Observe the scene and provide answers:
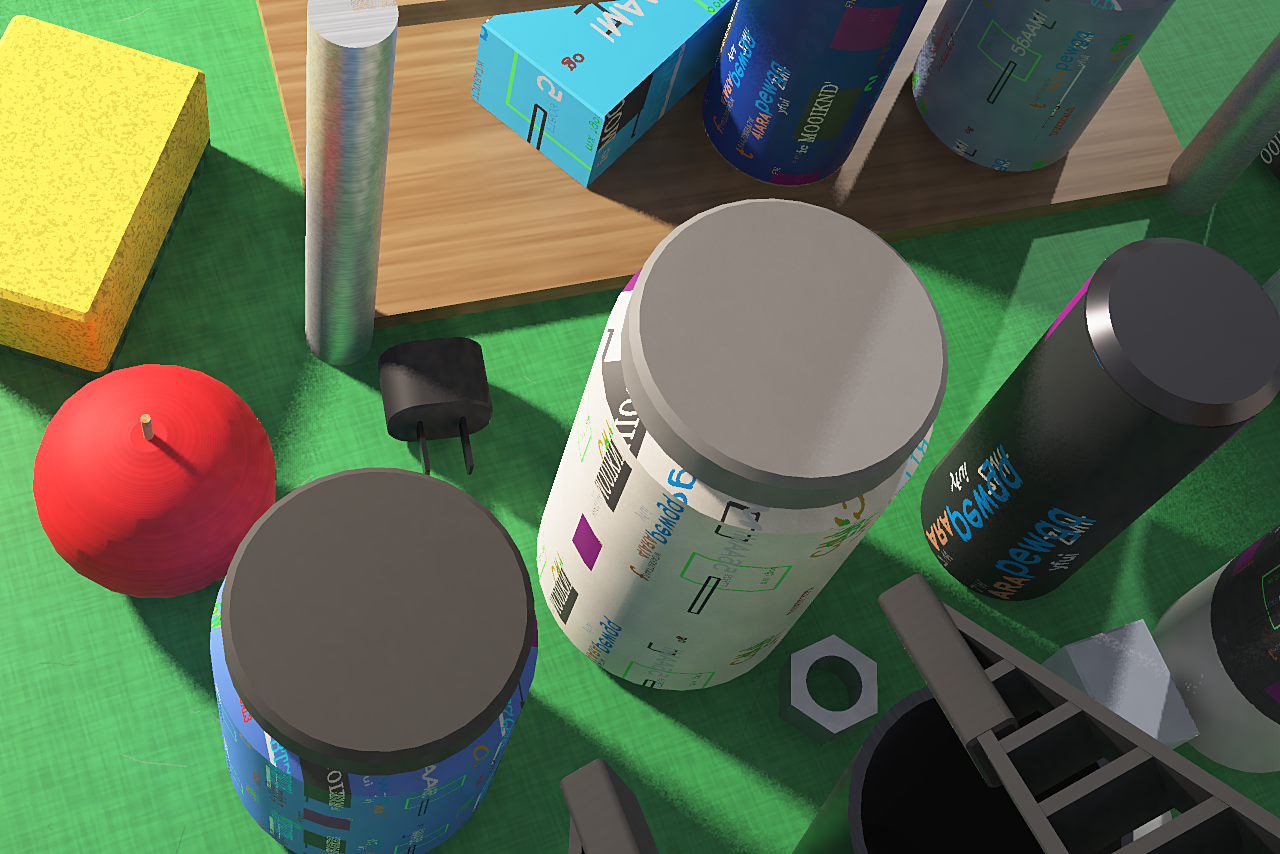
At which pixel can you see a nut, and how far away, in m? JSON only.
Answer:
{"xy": [844, 668], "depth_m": 0.500}

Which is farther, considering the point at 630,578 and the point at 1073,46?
the point at 1073,46

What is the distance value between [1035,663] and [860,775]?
196 millimetres

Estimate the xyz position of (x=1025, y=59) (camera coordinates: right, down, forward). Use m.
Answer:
(0.120, -0.114, 0.532)

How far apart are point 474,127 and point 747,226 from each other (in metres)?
0.191

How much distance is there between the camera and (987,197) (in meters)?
0.582

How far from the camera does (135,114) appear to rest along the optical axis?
499 mm

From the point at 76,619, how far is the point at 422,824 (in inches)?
4.90

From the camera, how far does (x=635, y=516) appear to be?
0.402m

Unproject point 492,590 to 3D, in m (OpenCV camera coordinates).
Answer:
(-0.033, 0.037, 0.384)

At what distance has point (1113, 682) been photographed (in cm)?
49.8

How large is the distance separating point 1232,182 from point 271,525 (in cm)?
36.9

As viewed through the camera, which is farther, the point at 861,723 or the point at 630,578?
the point at 861,723

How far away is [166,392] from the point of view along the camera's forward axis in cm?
44.6

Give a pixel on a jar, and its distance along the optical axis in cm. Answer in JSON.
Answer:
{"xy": [371, 661], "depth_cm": 37.2}

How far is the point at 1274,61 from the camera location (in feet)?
1.762

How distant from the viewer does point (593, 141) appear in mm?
533

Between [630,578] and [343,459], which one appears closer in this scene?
[630,578]

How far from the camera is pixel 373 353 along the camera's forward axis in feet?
1.721
